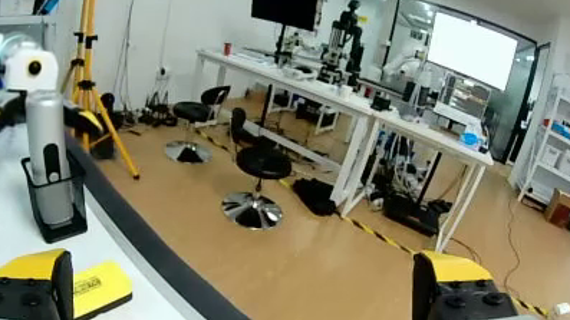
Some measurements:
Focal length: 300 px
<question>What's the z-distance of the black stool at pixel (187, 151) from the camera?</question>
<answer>90.7 inches</answer>
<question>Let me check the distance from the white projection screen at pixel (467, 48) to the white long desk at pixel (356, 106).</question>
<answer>34.8 inches</answer>
